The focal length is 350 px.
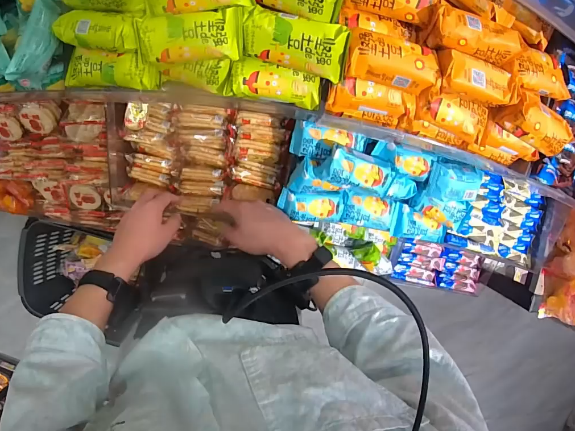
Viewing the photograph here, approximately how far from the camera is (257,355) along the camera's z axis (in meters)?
0.320

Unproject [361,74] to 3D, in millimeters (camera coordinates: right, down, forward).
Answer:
(76, -133, 310)

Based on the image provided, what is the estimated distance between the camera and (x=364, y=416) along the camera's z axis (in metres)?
0.241

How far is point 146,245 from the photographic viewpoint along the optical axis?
0.459 m

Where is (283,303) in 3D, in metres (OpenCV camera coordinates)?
(-0.003, 0.122, 0.477)

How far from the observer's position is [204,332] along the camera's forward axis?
0.364 m

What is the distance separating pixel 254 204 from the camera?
52.1 cm

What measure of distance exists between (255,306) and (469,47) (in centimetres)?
39.8

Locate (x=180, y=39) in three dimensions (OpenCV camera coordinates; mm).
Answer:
(-92, -171, 294)

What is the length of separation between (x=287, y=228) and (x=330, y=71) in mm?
233

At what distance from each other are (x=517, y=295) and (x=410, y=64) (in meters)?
0.650

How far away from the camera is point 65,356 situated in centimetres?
29.4

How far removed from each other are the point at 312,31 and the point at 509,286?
2.468 feet

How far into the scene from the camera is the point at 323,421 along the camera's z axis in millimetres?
236

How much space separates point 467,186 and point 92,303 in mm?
554

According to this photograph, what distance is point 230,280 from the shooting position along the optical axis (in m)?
0.458

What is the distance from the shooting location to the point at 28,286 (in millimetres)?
977

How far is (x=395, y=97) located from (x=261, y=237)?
0.841 ft
